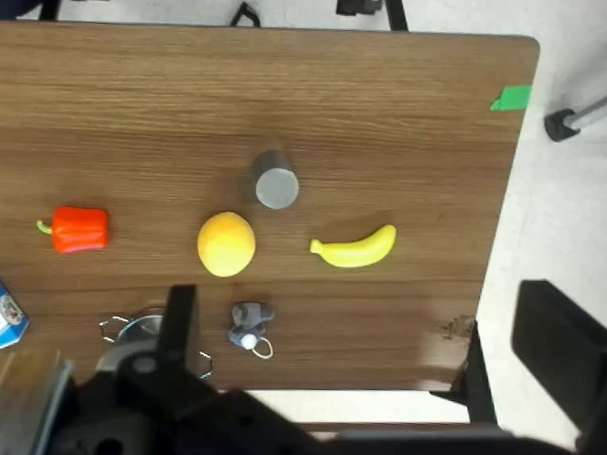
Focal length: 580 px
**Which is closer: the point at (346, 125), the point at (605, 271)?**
point at (346, 125)

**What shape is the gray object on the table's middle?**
A cylinder

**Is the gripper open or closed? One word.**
Open

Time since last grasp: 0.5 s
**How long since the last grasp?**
The last grasp was 0.5 s ago.

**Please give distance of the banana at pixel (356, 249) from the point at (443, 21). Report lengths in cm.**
78.3

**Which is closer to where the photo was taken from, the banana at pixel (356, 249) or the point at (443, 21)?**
banana at pixel (356, 249)

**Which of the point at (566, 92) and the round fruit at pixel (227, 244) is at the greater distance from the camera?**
point at (566, 92)

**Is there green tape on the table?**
Yes, there is.

